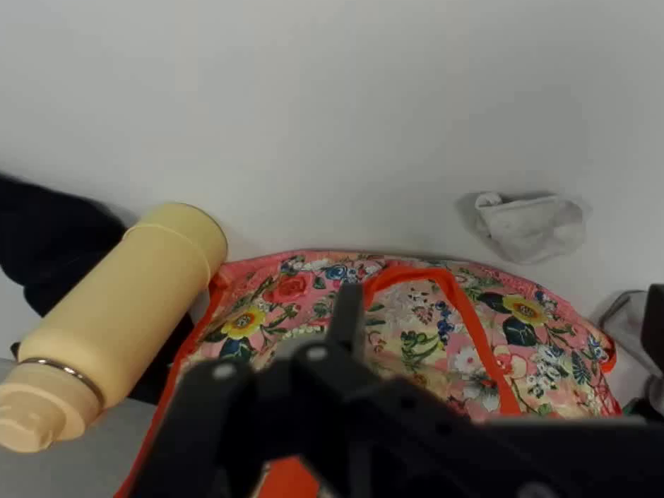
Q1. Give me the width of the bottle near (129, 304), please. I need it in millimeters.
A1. The estimated width of the bottle near (129, 304) is 90 millimeters.

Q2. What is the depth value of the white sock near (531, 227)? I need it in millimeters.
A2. Looking through the camera, the white sock near (531, 227) is about 470 millimeters away.

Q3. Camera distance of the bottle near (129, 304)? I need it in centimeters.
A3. In camera coordinates, the bottle near (129, 304) has a depth of 44.3 centimeters.

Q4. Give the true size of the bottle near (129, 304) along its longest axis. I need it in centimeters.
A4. In the real world, the longest dimension of the bottle near (129, 304) is about 26.1 centimeters.

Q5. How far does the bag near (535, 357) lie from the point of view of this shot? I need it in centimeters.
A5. The camera sees the bag near (535, 357) at a depth of 42.8 centimeters.

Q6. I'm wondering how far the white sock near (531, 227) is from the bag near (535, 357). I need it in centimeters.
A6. Measured point to point, the bag near (535, 357) and the white sock near (531, 227) are 11.7 centimeters apart.

